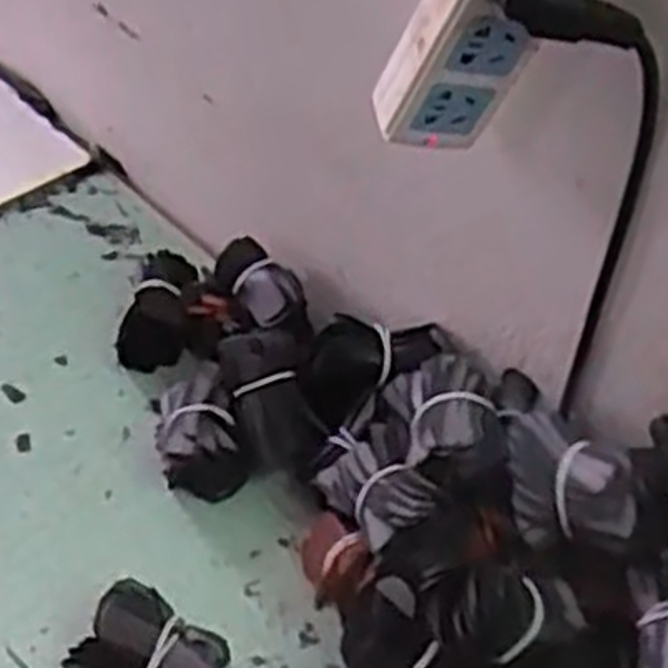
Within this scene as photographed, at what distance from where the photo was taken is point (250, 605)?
64.6 centimetres

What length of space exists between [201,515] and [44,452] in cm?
10.5

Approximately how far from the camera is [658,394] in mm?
617

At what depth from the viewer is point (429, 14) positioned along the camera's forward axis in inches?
20.57

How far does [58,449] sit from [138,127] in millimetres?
421

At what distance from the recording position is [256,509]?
0.694 metres

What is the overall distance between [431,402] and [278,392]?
0.101m

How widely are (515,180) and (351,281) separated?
0.182 meters

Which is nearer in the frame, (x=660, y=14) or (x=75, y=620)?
(x=660, y=14)

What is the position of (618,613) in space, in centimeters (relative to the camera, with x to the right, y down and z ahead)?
(14.1, 13.8, 59.8)

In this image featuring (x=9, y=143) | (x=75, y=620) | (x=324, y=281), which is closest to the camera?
(x=75, y=620)

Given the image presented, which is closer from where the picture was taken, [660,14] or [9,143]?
[660,14]

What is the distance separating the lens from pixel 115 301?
79.0cm

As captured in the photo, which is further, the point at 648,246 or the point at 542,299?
the point at 542,299

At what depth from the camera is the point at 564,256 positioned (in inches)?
24.55

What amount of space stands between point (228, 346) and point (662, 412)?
0.828 feet

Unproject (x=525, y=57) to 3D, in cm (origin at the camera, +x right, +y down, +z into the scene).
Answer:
(9.1, -13.1, 53.6)

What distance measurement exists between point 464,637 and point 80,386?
301 mm

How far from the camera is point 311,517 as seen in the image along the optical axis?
2.263ft

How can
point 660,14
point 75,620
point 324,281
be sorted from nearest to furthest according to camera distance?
point 660,14 < point 75,620 < point 324,281

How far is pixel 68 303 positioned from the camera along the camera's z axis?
782 millimetres

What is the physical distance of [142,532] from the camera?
664mm

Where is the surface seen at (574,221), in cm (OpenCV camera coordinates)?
(12.5, -5.9, 60.7)
